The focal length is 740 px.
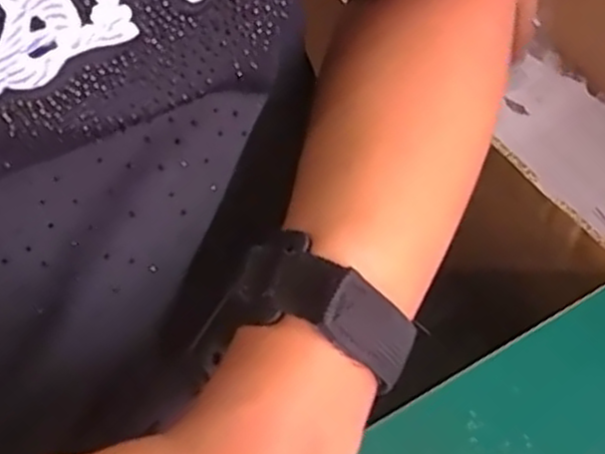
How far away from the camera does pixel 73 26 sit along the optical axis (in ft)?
0.629

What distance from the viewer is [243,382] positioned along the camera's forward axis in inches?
8.99

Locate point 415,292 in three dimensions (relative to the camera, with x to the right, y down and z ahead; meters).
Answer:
(0.042, 0.024, 0.265)

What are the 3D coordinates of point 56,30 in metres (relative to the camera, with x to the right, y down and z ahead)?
(-0.058, -0.048, 0.189)

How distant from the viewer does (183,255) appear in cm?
28.0

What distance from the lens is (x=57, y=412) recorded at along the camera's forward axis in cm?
29.0

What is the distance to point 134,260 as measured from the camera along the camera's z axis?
10.65 inches

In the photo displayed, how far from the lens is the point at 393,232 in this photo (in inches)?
10.12

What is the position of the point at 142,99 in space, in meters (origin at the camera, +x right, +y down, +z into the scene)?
(-0.046, -0.038, 0.227)

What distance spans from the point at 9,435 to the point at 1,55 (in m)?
0.160

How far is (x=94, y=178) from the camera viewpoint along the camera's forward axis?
261 mm

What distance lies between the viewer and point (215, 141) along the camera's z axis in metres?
0.267

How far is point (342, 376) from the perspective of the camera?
0.779 feet
